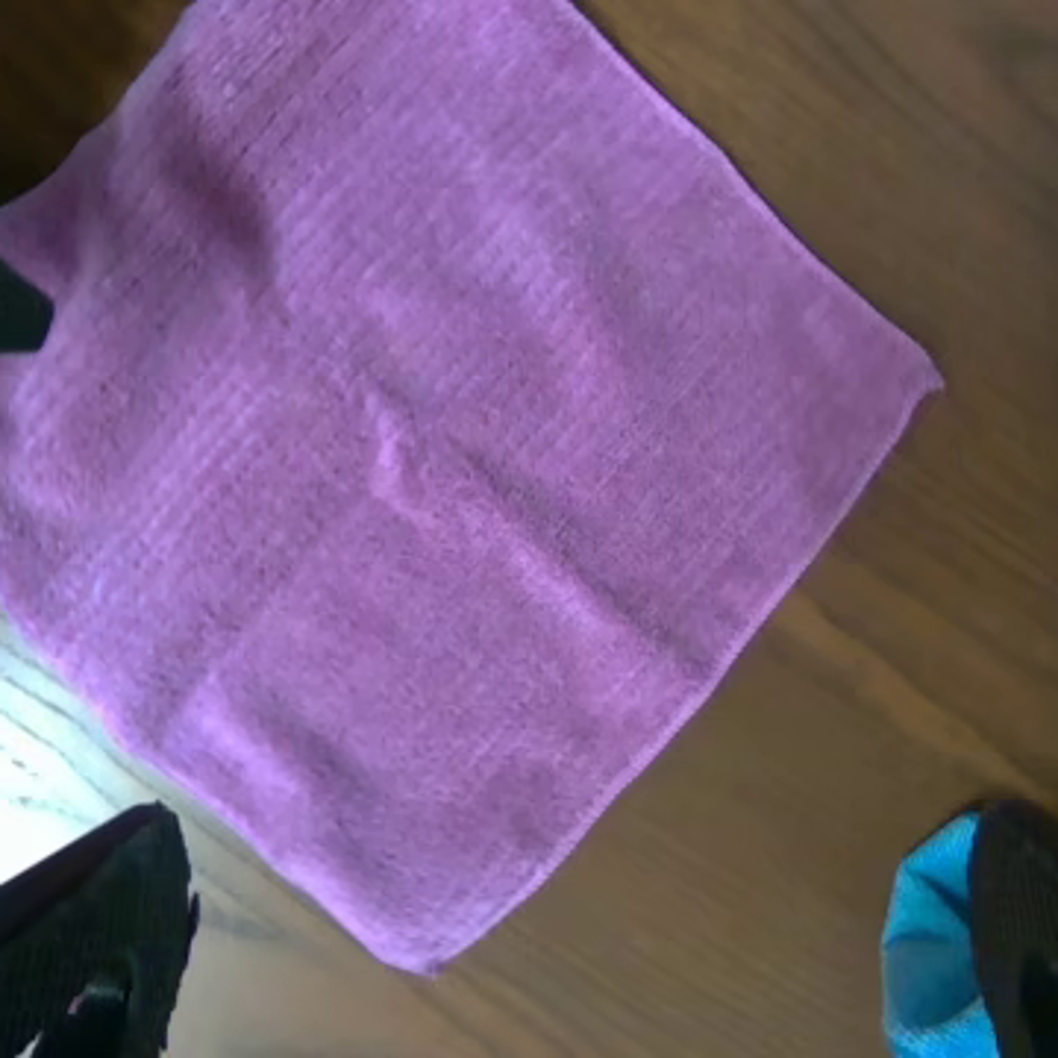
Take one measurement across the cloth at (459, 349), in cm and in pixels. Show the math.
True size ≈ 29.6 cm
Opposite edges: (101, 713), (683, 123)
Apparent size = √((683 − 101)² + (713 − 123)²) = 829 px
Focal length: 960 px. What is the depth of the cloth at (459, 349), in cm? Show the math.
Depth = focal length × true size / apparent size = 960 × 29.6 / 829 = 34.3 cm
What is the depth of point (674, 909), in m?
0.348
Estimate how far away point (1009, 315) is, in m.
0.367
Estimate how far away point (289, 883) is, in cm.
33.3
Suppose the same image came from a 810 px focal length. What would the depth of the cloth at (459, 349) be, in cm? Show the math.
Depth = focal length × true size / apparent size = 810 × 29.6 / 829 = 28.9 cm
